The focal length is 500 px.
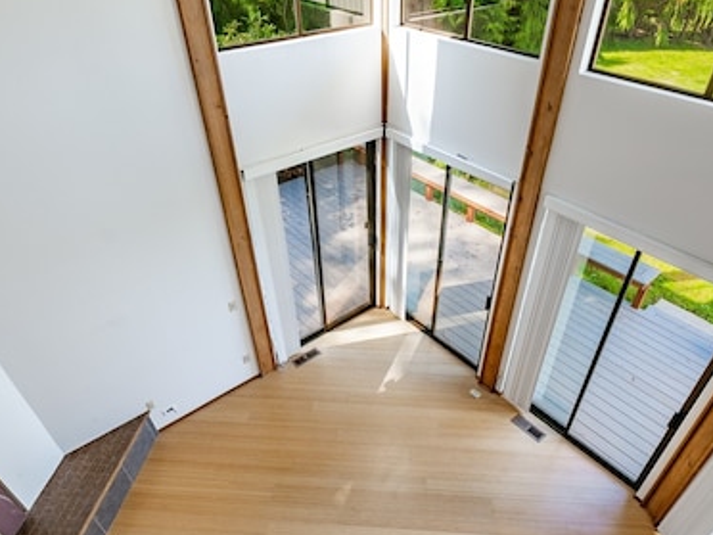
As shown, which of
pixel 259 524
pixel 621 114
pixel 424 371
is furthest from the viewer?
pixel 424 371

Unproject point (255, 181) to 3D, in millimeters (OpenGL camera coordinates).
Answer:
(-859, 739, -4429)

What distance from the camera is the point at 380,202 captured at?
217 inches

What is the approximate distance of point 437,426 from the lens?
15.8 ft

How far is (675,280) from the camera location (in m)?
5.39

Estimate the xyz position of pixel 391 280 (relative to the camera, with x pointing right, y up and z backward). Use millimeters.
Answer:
(449, -175, -6061)

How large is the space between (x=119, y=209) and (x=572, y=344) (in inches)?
158

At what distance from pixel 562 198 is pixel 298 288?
120 inches

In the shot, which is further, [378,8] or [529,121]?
[378,8]

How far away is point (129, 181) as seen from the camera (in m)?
3.69

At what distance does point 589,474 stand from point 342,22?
4.49 meters

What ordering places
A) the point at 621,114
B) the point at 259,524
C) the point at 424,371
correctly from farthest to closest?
the point at 424,371 → the point at 259,524 → the point at 621,114

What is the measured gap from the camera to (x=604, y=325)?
4163 mm

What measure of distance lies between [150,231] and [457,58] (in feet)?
9.03

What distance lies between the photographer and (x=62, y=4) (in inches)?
120

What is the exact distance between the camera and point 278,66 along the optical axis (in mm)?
4015

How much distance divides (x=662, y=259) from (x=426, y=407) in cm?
269

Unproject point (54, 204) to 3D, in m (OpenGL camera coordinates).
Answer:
(-2.00, 0.41, -3.46)

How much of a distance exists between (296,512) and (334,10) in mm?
4206

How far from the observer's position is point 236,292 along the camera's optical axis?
4.79 meters

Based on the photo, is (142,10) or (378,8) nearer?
(142,10)

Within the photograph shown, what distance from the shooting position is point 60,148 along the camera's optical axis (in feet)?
11.0
